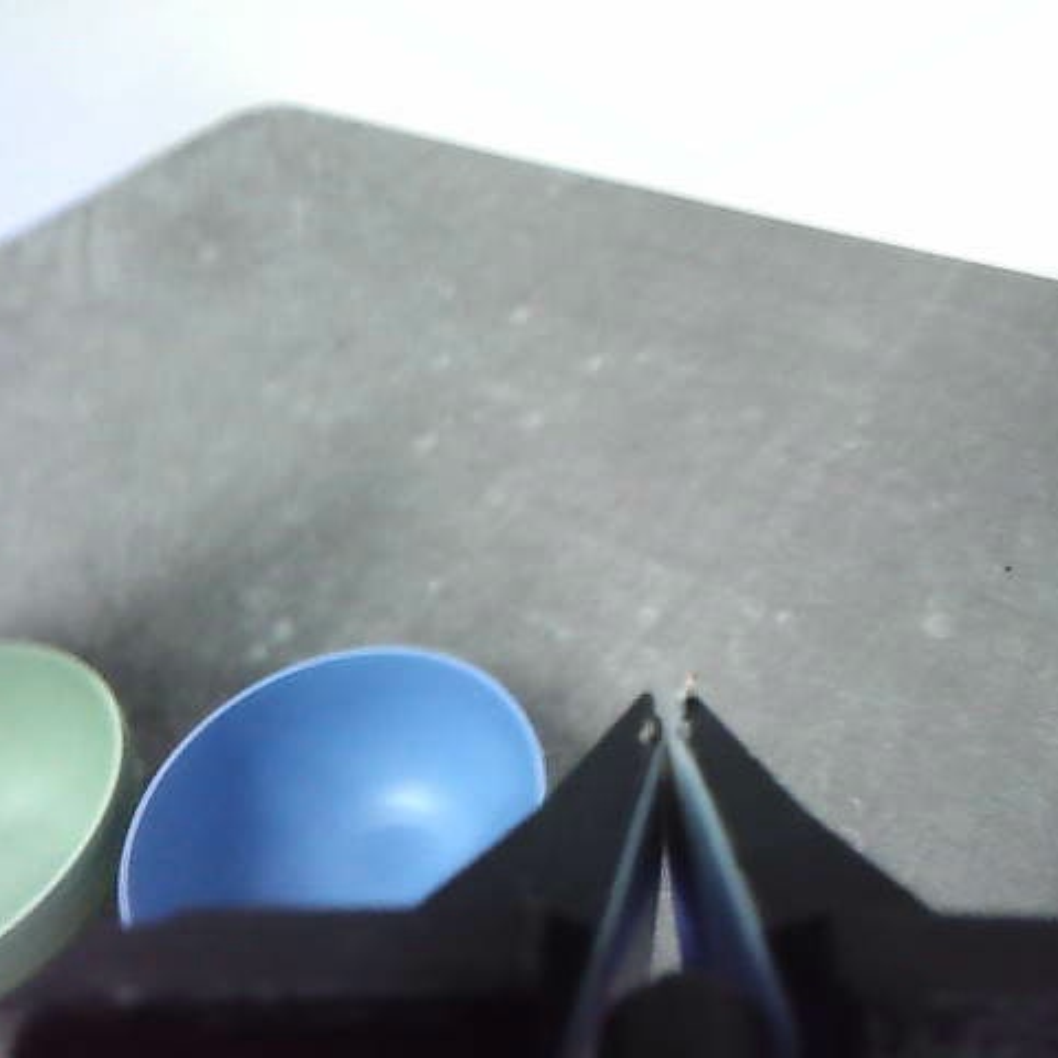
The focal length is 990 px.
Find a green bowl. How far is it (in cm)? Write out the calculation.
Position in the image: (23, 796)
Edge pixels: (34, 970), (39, 643)
Apparent size = √((39 - 34)² + (970 - 643)²) = 327 px
Actual size ≈ 13.1 cm
Distance = focal length · actual size / apparent size = 990 · 13.1 / 327 = 39.7 cm
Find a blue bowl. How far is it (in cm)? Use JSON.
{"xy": [331, 781], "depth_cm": 42.7}
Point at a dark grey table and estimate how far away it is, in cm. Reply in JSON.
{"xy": [937, 486], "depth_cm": 57.4}
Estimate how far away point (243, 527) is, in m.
0.57
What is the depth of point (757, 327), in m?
0.69
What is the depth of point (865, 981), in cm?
5.3
